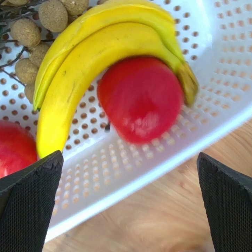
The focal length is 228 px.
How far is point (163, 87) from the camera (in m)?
0.190
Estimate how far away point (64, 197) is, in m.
0.221
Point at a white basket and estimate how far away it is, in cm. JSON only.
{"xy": [245, 99], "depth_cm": 19.7}
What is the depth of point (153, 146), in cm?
21.6
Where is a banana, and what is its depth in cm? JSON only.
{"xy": [77, 78], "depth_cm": 17.9}
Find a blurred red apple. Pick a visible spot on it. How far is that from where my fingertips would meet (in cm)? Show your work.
Where the fingertips would meet: pixel (129, 157), depth ≈ 14.9 cm
Blurred red apple: pixel (140, 99), depth ≈ 18.5 cm
Forward = object depth − fingertip depth = 18.5 − 14.9 = 3.6 cm
Right of the fingertips ≈ 0.9 cm
Down from the fingertips ≈ -4.2 cm
Total distance = √(forward² + right² + down²) = √(3.6² + 0.9² + (-4.2)²) = 5.6 cm
